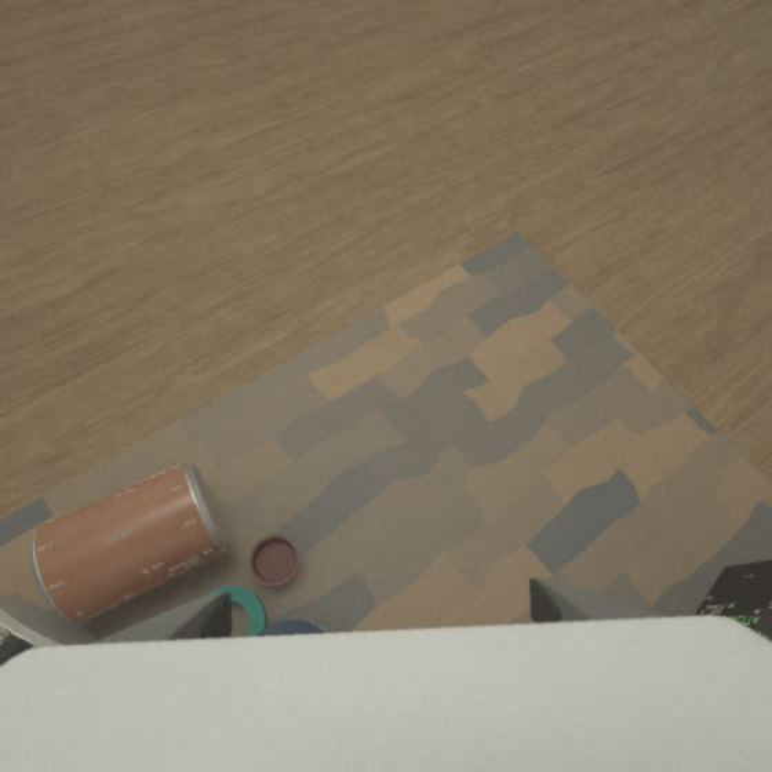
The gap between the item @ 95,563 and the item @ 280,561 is 0.019 meters.
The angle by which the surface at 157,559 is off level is 47 degrees.
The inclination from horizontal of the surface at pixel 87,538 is 5 degrees.
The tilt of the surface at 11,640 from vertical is 86 degrees.
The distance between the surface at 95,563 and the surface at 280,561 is 0.131 meters.
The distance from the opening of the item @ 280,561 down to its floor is 0.014 meters.
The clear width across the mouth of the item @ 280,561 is 0.034 meters.
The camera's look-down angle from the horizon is 64 degrees.
